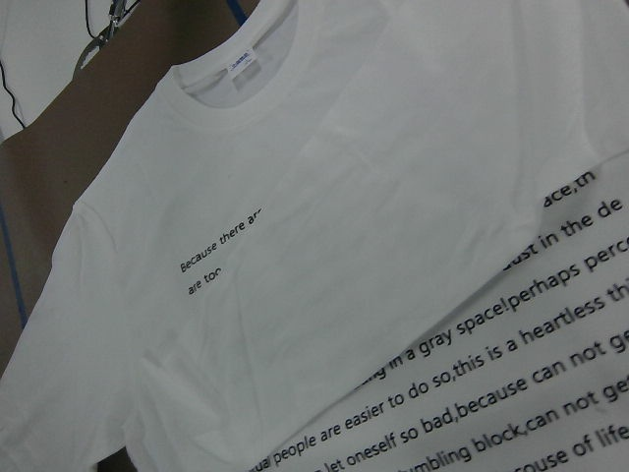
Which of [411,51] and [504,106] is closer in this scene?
[504,106]

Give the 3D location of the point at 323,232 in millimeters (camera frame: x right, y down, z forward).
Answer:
(6, -2, 360)

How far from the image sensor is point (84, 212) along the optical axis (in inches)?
19.71

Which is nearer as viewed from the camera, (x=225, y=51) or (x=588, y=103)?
(x=588, y=103)

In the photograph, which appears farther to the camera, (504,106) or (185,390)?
(185,390)

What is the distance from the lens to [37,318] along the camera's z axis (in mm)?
506

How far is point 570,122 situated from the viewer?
0.288 metres

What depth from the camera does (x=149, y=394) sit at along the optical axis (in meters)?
0.412

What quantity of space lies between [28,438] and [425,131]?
1.662ft

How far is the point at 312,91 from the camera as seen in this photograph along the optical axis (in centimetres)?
38.9

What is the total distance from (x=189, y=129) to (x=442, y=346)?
0.310 meters

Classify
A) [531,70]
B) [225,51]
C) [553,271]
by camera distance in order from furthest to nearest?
1. [225,51]
2. [531,70]
3. [553,271]

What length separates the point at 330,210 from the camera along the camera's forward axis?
360mm

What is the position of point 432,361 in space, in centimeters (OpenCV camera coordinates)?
(7.9, 8.5, 30.5)

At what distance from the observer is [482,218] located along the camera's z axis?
0.999 ft

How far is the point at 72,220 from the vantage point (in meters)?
0.506

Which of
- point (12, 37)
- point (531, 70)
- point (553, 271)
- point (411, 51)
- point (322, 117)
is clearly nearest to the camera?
point (553, 271)

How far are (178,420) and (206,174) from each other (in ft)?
0.723

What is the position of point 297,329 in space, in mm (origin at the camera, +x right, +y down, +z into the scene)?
(-14, 75, 356)

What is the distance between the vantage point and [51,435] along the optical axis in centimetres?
46.4

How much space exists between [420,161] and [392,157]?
22 mm

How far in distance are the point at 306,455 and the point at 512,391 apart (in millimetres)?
155

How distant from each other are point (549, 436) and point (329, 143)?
0.833ft
